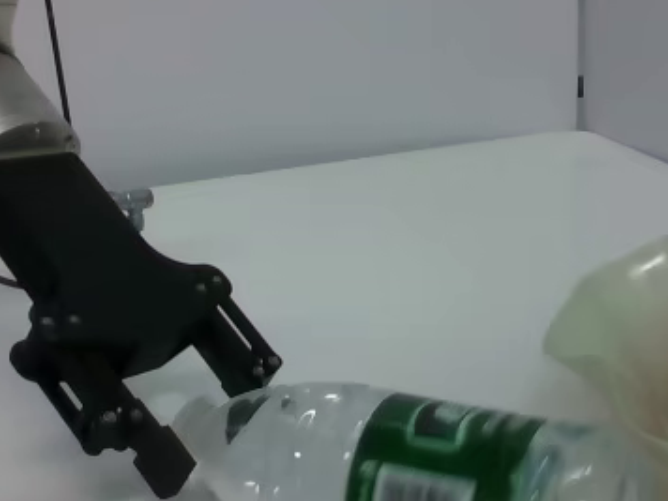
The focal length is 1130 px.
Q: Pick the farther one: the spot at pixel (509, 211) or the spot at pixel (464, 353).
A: The spot at pixel (509, 211).
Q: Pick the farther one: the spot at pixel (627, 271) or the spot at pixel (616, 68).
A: The spot at pixel (616, 68).
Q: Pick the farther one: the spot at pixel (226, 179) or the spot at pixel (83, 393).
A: The spot at pixel (226, 179).
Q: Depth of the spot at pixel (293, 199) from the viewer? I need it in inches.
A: 31.1 in.
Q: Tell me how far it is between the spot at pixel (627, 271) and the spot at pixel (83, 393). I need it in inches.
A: 9.2 in.
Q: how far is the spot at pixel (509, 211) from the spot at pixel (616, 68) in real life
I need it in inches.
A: 7.8 in.
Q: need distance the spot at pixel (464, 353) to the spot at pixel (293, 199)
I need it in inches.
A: 11.1 in.
